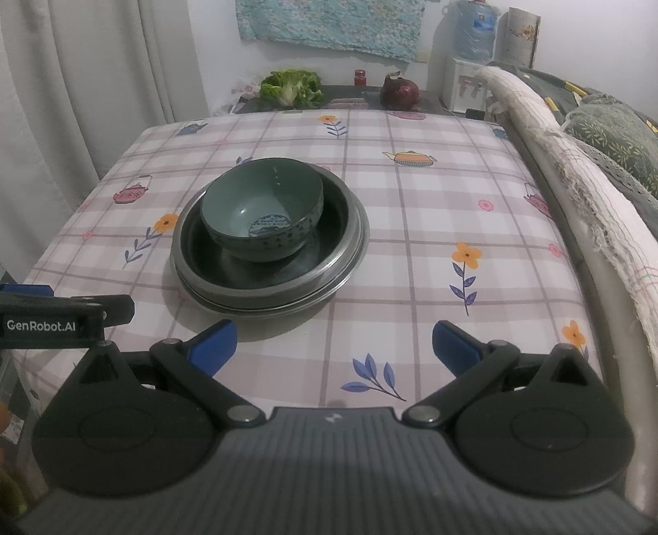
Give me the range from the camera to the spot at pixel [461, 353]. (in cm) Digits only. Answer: 10.1
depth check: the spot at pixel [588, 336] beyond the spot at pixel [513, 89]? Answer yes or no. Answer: no
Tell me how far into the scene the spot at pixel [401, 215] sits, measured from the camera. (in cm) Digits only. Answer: 34.9
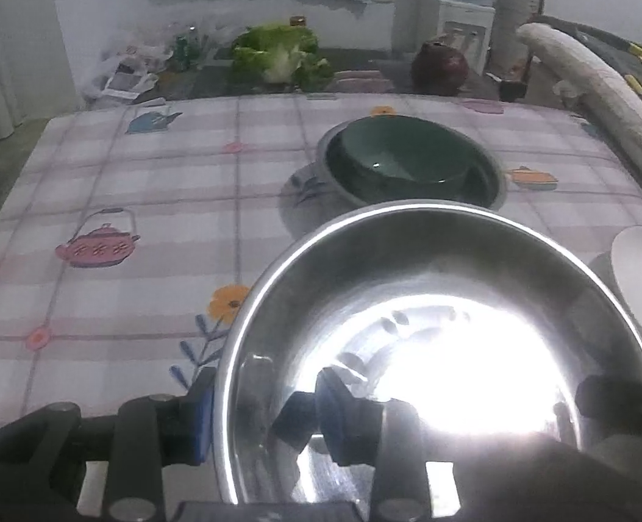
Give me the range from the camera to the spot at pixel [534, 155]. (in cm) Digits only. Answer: 51.0
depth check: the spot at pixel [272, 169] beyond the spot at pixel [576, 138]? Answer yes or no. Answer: no
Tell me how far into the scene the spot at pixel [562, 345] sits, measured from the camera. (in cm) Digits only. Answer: 19.4
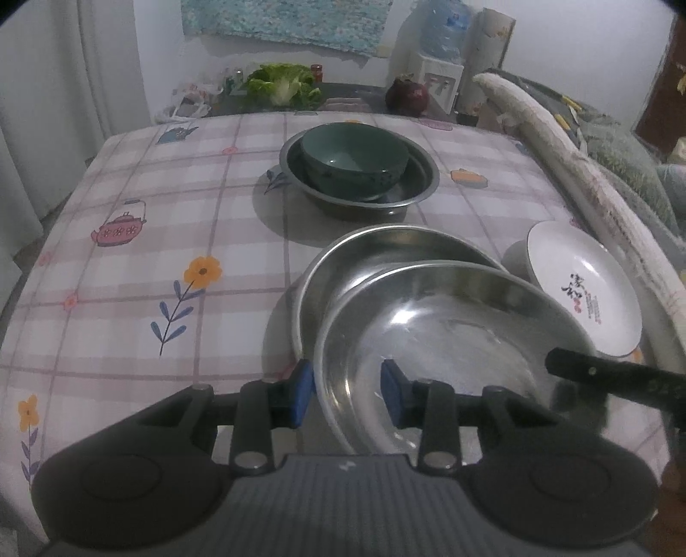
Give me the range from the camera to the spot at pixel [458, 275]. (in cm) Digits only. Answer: 18.5
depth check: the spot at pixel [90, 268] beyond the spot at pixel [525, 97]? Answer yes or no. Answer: no
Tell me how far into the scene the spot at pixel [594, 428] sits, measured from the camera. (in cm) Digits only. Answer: 13.3
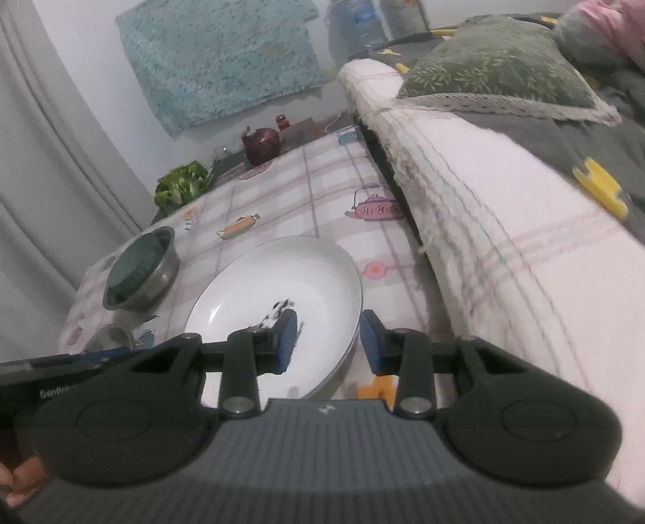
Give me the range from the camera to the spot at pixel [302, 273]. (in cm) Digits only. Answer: 29.9
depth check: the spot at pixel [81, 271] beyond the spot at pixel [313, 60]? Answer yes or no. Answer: no
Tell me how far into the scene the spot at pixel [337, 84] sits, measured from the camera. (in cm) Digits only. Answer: 189.2
